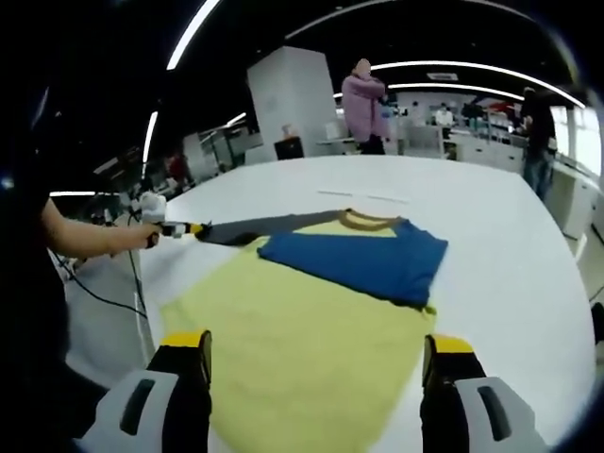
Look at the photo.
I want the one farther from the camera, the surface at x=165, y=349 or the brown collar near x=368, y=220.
the brown collar near x=368, y=220
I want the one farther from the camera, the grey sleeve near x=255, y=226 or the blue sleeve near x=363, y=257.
the grey sleeve
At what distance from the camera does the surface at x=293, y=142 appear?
about 268.2 cm
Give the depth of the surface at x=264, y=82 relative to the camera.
about 246.5 cm
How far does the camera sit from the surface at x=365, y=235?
about 35.0 cm
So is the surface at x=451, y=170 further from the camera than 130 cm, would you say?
no
